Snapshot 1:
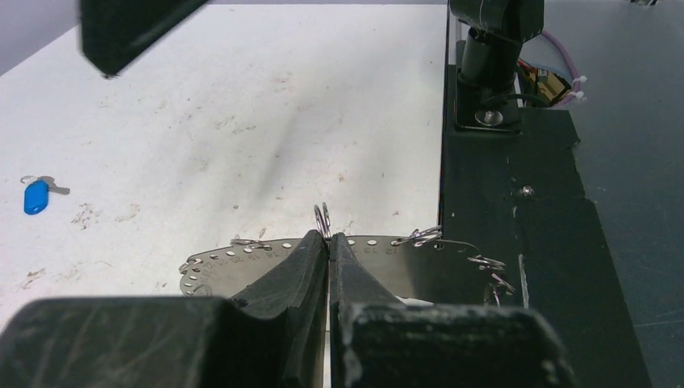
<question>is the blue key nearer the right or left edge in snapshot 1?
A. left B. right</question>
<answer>A. left</answer>
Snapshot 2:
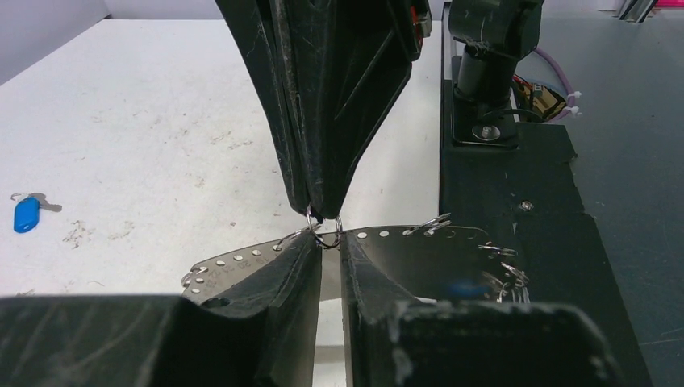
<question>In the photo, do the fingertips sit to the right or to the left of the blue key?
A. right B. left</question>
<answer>A. right</answer>
